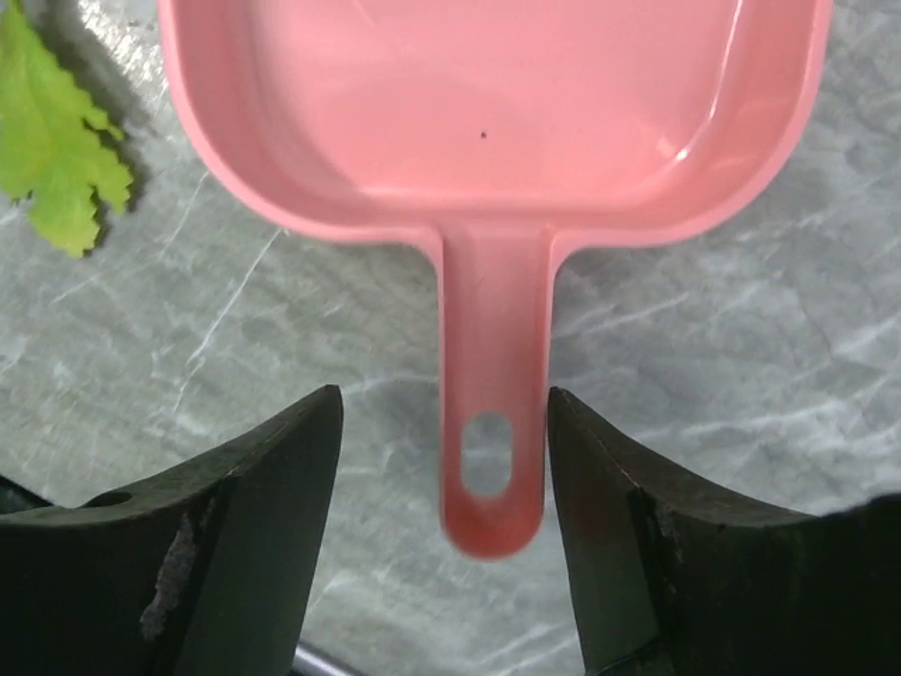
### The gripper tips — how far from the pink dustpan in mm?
72 millimetres

